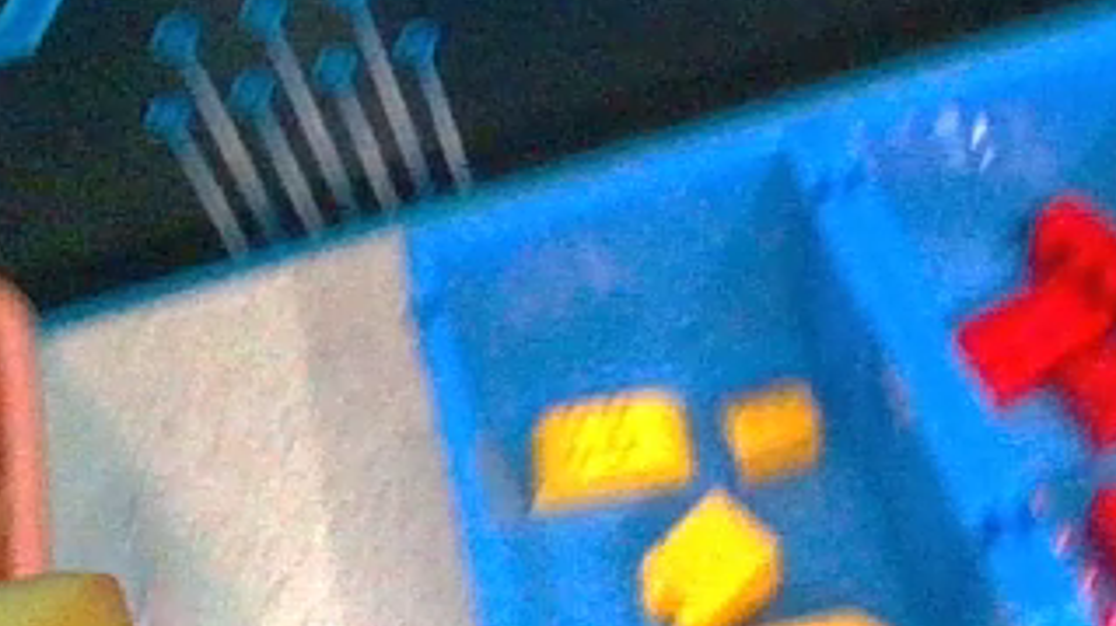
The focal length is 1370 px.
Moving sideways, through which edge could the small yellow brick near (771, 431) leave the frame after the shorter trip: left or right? Right.
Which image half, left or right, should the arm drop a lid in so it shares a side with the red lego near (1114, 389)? Right.
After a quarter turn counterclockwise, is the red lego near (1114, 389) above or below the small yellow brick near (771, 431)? Above.
